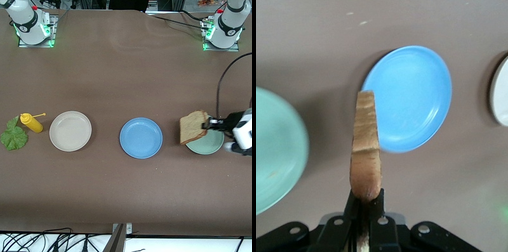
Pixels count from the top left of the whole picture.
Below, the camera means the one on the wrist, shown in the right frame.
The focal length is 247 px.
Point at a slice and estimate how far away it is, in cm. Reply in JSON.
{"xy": [366, 152], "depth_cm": 14.4}
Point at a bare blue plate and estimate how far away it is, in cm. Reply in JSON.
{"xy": [411, 101], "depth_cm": 47.3}
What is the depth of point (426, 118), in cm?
49.7
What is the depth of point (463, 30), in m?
0.502
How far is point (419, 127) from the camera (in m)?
0.493
